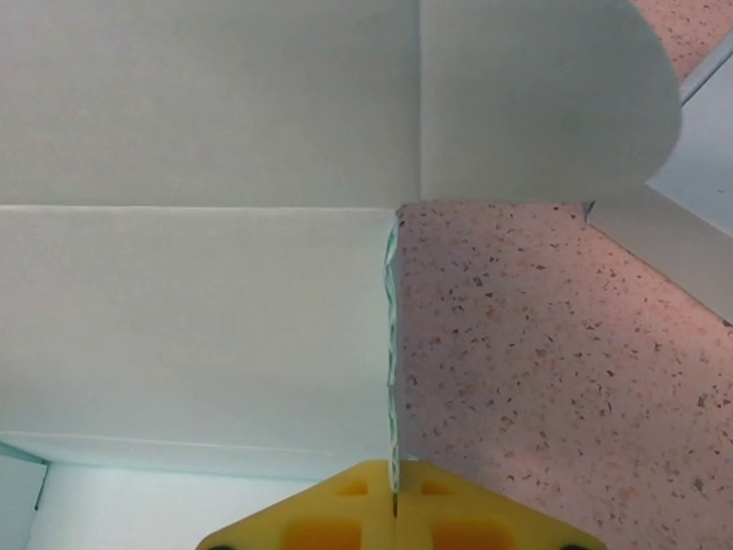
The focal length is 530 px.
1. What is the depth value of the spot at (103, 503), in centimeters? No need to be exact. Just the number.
20
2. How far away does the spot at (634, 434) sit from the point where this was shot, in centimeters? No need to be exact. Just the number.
19
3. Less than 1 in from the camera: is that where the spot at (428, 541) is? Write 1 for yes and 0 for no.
0
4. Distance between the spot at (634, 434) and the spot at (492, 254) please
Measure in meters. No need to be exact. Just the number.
0.09
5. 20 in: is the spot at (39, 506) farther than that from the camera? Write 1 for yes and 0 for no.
0
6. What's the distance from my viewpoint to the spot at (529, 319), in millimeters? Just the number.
215
